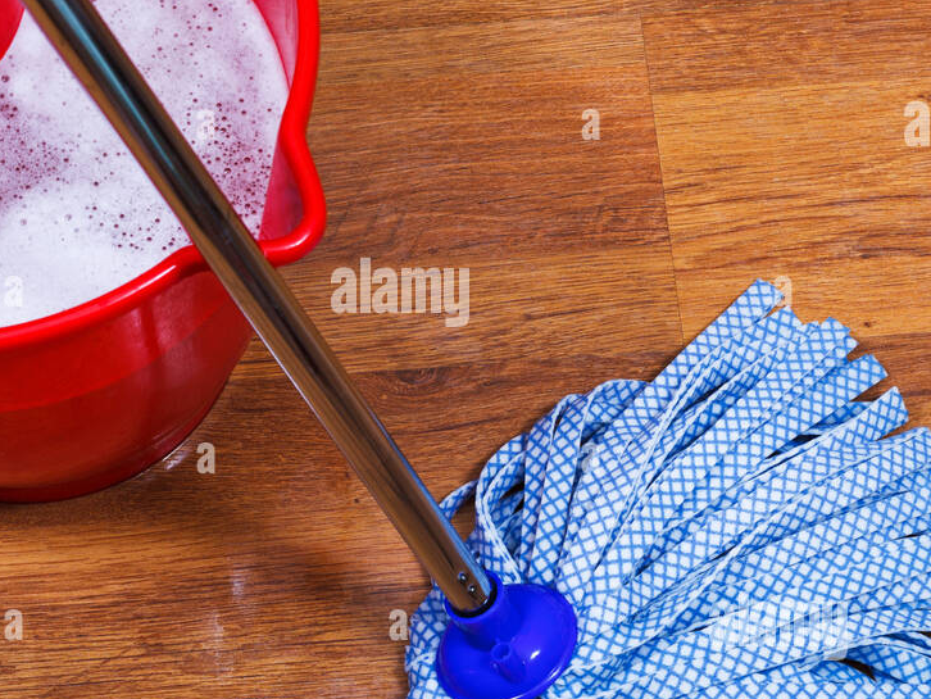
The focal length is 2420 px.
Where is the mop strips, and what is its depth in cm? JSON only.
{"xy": [738, 598], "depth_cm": 106.0}
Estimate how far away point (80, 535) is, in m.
1.105
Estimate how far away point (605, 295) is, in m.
1.158
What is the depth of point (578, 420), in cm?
110.4
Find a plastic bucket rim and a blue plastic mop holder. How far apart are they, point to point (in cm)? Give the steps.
Plastic bucket rim: at (100, 303), depth ≈ 89.7 cm
Blue plastic mop holder: at (507, 648), depth ≈ 103.3 cm
Offset in the image plane ≈ 21.4 cm
Depth offset = 103.3 - 89.7 = 13.6 cm
Straight-line distance = √(offset in the image plane² + depth offset²) = √(21.4² + 13.6²) = 25.4 cm
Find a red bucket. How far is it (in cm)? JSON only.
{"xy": [90, 348], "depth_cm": 92.6}
